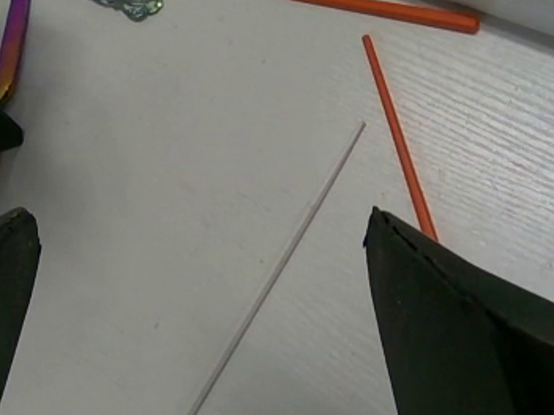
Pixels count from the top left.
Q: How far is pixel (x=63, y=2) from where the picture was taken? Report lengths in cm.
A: 40.7
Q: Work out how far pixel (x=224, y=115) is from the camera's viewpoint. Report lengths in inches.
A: 13.7
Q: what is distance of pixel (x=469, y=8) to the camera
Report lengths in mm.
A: 304
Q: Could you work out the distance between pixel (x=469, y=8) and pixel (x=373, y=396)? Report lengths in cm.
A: 19.2
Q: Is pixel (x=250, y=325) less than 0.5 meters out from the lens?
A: yes
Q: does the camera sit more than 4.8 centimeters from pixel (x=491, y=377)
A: yes
